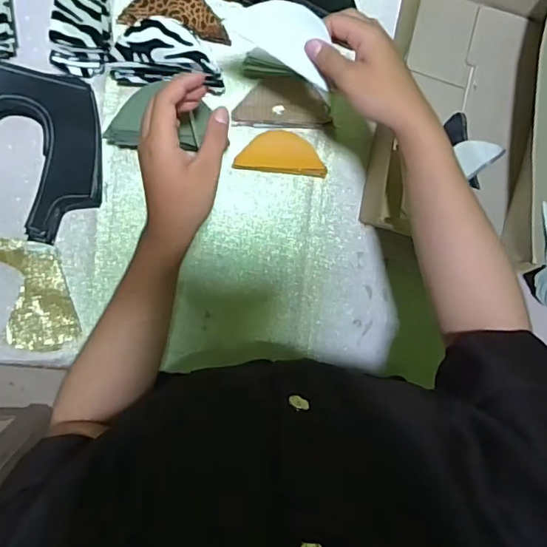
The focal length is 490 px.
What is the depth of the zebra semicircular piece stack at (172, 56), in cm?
54.8
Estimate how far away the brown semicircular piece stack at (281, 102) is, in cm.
60.6
